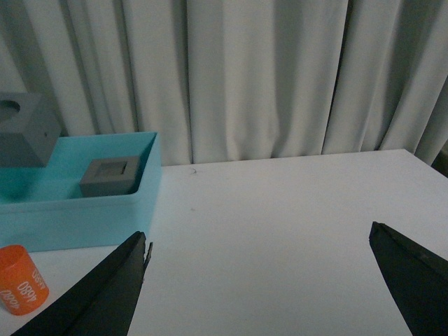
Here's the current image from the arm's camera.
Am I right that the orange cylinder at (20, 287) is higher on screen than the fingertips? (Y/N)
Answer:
N
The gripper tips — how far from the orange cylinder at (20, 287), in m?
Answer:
0.372m
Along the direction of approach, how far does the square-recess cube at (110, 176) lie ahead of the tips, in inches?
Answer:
13.4in
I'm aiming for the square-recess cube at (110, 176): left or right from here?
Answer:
left
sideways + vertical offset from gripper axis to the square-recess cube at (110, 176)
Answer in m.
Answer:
0.208m to the left, then 0.181m down
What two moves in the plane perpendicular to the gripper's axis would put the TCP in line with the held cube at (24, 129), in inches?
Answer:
10.1in to the left, then 2.2in down
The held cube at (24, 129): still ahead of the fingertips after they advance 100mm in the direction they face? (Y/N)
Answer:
Y
